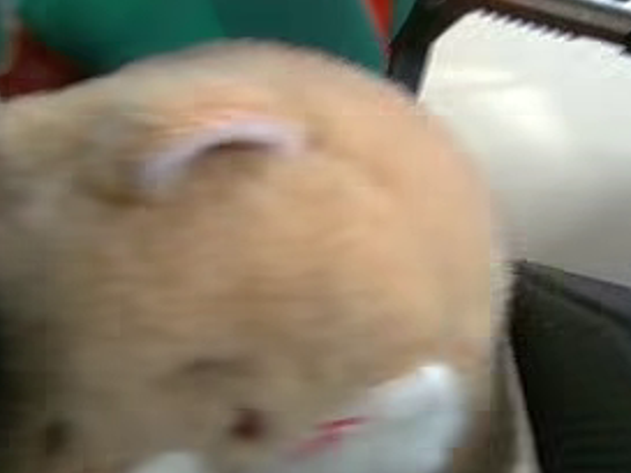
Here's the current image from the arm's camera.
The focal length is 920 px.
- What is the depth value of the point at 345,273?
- Around 3.2 inches.
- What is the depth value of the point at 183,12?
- Around 4.9 inches.
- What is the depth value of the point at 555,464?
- Around 3.6 inches.
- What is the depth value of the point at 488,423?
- Around 3.6 inches.
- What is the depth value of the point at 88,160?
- Around 3.2 inches.
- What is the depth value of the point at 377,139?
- Around 3.4 inches.
